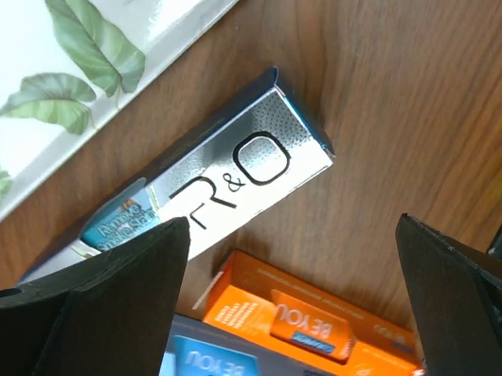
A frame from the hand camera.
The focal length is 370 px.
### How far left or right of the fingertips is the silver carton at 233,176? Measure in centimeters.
2.9 centimeters to the left

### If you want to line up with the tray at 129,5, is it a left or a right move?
left

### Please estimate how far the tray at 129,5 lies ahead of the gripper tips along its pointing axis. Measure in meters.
about 0.094 meters

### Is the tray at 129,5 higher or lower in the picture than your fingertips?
higher

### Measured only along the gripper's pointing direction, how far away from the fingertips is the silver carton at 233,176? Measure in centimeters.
about 3.4 centimeters

